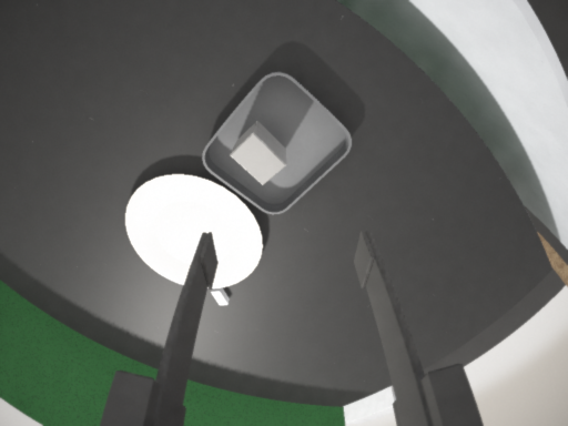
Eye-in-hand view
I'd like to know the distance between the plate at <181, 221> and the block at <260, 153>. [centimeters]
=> 20.6
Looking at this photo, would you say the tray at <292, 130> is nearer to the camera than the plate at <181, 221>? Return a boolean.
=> true
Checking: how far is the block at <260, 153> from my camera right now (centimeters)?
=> 29.0
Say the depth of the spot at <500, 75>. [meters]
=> 0.257
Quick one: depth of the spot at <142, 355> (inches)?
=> 29.3
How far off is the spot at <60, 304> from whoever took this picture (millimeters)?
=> 605
